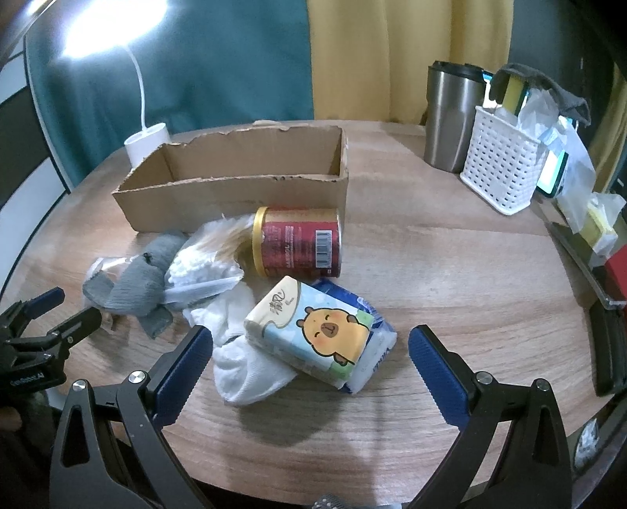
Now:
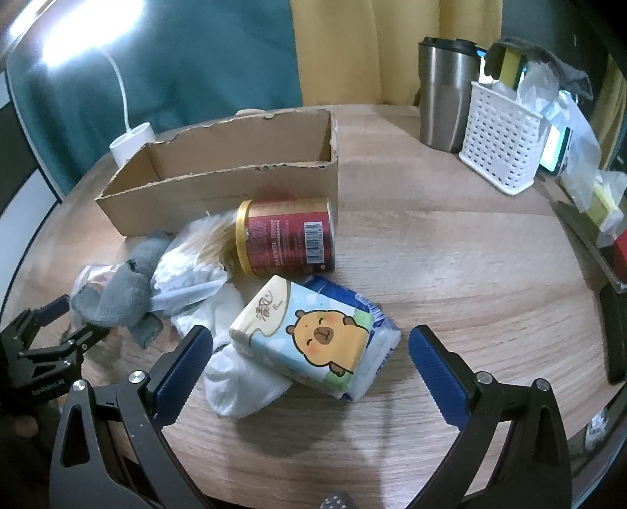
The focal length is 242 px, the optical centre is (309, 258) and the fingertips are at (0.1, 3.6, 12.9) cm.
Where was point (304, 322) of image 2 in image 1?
[312, 317]
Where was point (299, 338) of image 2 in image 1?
[308, 330]
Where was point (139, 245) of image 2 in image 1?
[154, 240]
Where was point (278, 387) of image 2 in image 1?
[284, 377]
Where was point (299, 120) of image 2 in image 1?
[312, 134]
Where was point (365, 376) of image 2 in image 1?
[364, 371]
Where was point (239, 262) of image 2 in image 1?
[253, 262]
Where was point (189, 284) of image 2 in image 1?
[204, 279]
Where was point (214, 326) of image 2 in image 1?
[227, 319]
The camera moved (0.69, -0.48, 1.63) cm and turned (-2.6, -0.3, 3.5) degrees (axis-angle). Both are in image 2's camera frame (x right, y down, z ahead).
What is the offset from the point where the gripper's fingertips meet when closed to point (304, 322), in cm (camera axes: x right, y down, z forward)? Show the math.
In image 1: (312, 317)
Lens distortion: small
Without the rotation = (312, 317) rotated by (2.6, 0.3, -3.5) degrees = (316, 305)
Disparity in y = 305 - 322 = -17 px
Pixels from centre = 305 - 258 = 47 px
Depth = (focal length * move down - pixels from centre * move ahead) / disparity = (242 * (-0.48) - 47 * 1.63) / (-17) = (-116.16 - 76.61) / (-17) = -192.77 / (-17) = 11.3 cm
Right of the camera = (x - centre x) * depth / focal length = (304 - 309) * 11.3 / 242 = -0.2 cm
Down from the camera = (y - centre y) * depth / focal length = (322 - 258) * 11.3 / 242 = 3.0 cm
From the fingertips = (right, down, depth) - fingertips = (-0.2, 3.0, 11.3) - (0.1, 3.6, 12.9) = (-0.3, -0.6, -1.6) cm
Would closing now pinch that exact spot? yes
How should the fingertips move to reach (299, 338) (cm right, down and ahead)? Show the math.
In image 1: (308, 330)
Lens distortion: small
Without the rotation = (308, 330) rotated by (2.6, 0.3, -3.5) degrees = (313, 318)
Disparity in y = 318 - 338 = -20 px
Pixels from centre = 318 - 258 = 60 px
Depth = (focal length * move down - pixels from centre * move ahead) / disparity = (242 * (-0.48) - 60 * 1.63) / (-20) = (-116.16 - 97.8) / (-20) = -213.96 / (-20) = 10.7 cm
Right of the camera: about -0.5 cm
Down from the camera: about 3.7 cm
From the fingertips = (right, down, depth) - fingertips = (-0.5, 3.7, 10.7) - (0.1, 3.6, 12.9) = (-0.6, 0.1, -2.2) cm
Would closing now pinch that exact spot? yes
